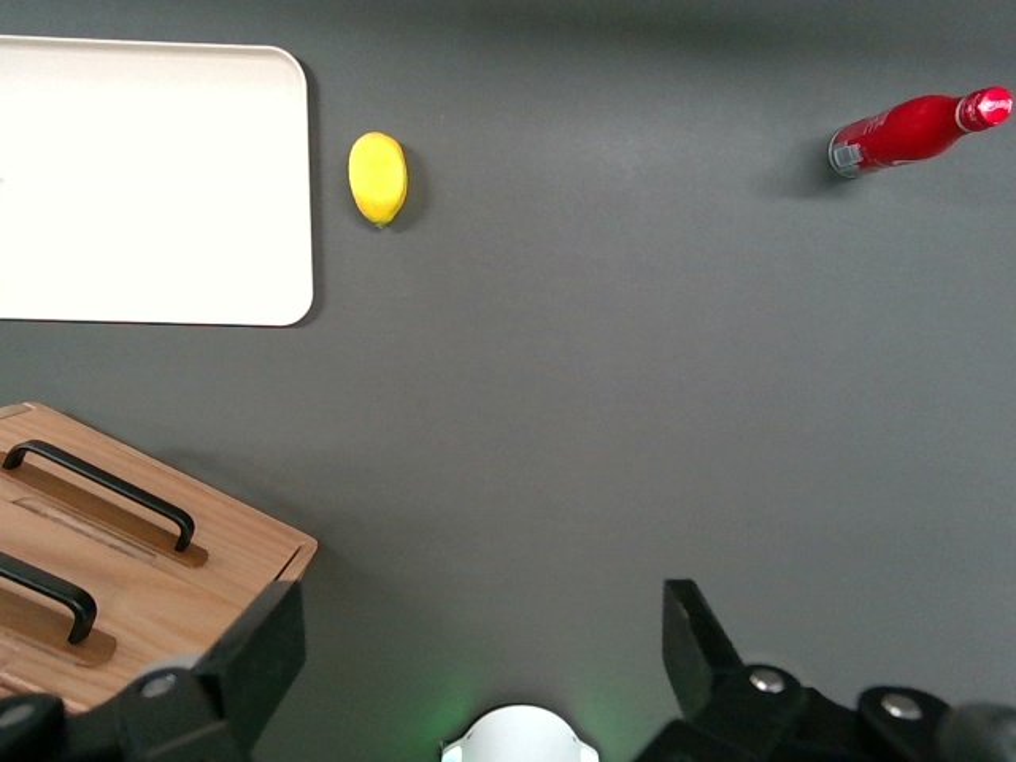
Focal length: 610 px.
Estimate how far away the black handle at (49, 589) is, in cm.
40.5
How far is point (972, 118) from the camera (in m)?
0.454
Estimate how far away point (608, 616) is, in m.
0.713
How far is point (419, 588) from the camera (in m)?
0.699
